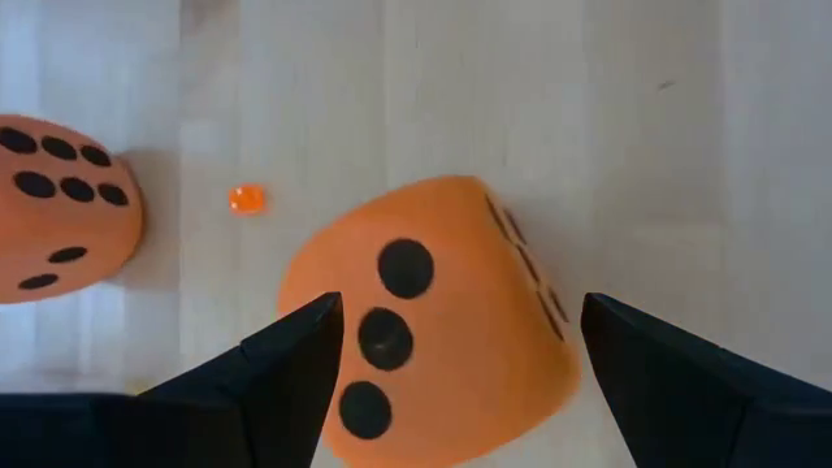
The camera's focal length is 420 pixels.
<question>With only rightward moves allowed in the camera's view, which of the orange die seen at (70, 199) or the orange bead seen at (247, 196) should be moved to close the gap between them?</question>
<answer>the orange die</answer>
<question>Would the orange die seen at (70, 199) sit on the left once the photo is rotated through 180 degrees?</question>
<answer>no</answer>
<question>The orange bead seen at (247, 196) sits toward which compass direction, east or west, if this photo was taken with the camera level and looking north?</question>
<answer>west</answer>
